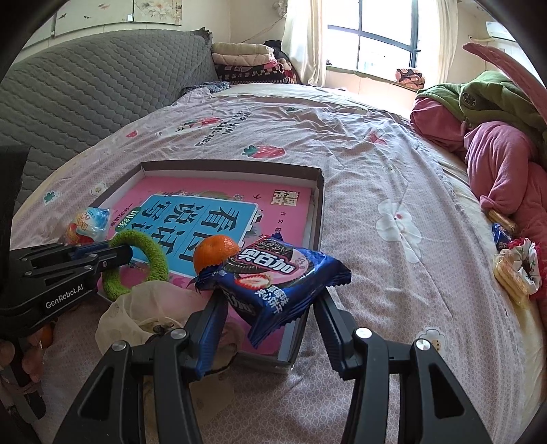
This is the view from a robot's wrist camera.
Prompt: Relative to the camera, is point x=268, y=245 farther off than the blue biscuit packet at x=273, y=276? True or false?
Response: True

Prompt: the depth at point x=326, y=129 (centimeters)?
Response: 44.7

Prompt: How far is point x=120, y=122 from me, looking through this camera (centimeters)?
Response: 65.0

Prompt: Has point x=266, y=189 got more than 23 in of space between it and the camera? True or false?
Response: False

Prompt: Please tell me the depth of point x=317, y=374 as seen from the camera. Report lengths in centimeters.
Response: 11.8

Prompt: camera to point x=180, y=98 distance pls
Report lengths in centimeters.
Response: 70.6

